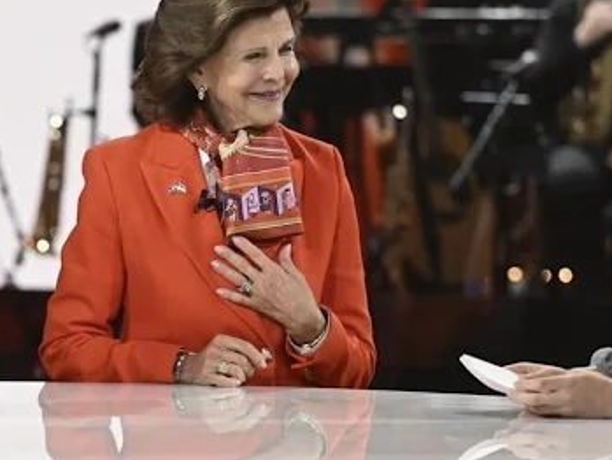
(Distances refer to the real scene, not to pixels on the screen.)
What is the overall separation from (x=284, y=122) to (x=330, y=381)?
20.9 ft

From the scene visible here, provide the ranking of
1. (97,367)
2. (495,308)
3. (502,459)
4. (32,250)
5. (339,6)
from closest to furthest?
(502,459)
(97,367)
(495,308)
(32,250)
(339,6)

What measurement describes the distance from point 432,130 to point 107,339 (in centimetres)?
731

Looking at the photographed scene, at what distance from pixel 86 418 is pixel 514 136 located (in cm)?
813

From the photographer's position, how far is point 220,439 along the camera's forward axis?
362 cm

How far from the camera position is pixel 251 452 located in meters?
3.42

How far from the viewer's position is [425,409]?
4.26 meters

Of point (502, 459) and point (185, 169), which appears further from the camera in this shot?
point (185, 169)

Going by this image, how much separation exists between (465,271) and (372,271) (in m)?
0.36

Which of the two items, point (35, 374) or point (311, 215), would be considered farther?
point (35, 374)

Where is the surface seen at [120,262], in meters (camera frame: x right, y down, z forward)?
(-0.30, 0.05, 5.32)

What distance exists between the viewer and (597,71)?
12.1 metres

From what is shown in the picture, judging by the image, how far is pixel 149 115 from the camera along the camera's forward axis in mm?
5595

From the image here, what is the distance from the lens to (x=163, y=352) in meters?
5.20

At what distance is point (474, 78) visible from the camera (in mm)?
11975

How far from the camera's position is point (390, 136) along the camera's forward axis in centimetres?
1307

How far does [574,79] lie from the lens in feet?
38.5

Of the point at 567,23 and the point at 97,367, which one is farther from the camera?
the point at 567,23

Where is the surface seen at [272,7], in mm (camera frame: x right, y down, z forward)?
(-54, -357, 5380)

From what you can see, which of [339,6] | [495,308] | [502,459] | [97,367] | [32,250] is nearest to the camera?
[502,459]

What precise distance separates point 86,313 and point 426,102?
7029 millimetres

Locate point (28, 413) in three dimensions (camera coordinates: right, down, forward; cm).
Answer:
(-34, 23, 412)

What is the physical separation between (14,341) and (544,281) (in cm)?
188
